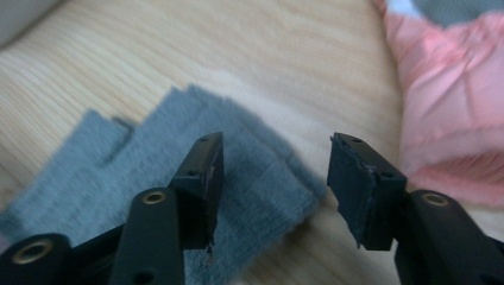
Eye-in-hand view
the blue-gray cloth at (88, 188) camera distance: 121 mm
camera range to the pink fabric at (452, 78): 93 mm
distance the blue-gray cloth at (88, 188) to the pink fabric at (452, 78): 159 mm
